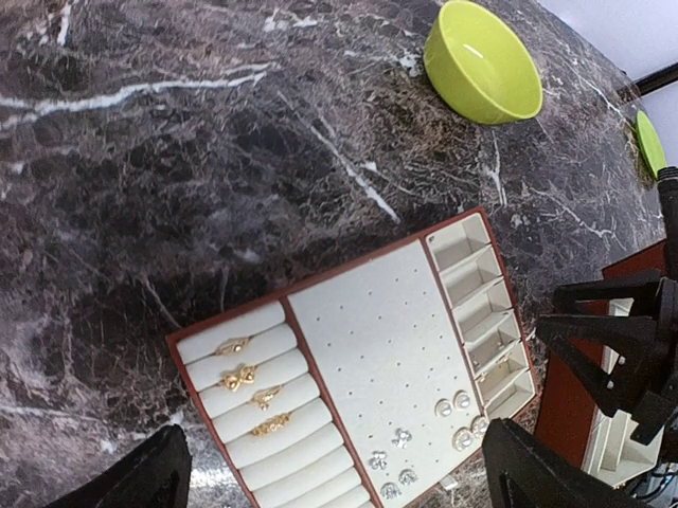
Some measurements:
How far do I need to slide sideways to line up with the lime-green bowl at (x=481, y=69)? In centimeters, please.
right 13.3
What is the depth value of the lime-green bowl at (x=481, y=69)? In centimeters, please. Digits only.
28.0
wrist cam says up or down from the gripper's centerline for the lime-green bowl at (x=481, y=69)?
up
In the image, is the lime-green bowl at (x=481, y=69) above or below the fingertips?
above
